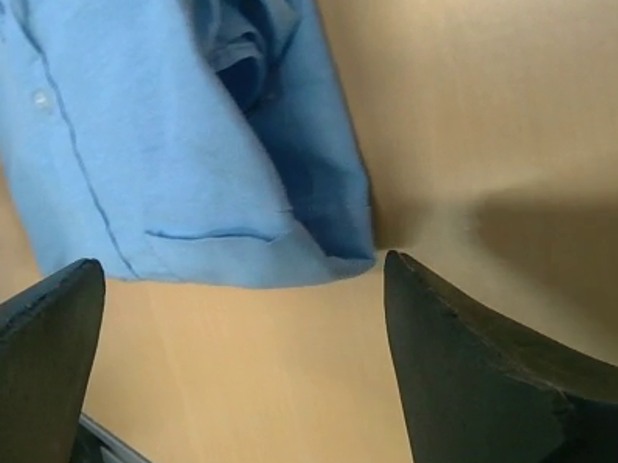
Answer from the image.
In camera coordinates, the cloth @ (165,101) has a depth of 7.0 inches.
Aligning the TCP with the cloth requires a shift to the left.
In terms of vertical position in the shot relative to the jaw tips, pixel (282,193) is further up.
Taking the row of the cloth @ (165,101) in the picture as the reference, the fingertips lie below it.
